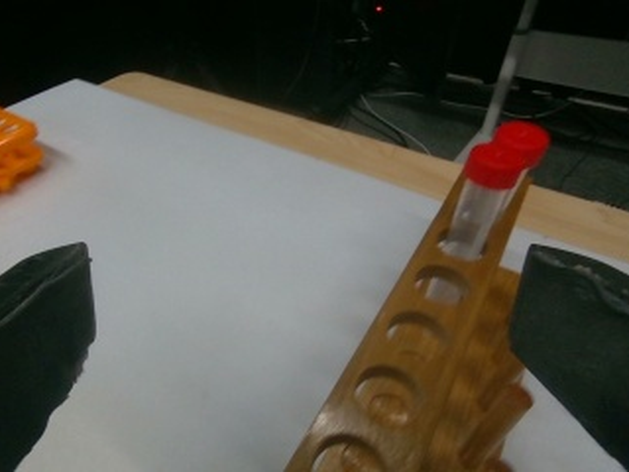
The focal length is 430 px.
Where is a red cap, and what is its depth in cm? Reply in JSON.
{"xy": [519, 134], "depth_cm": 18.3}
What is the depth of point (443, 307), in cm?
17.3
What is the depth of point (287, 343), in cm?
26.4
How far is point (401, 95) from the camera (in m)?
1.90
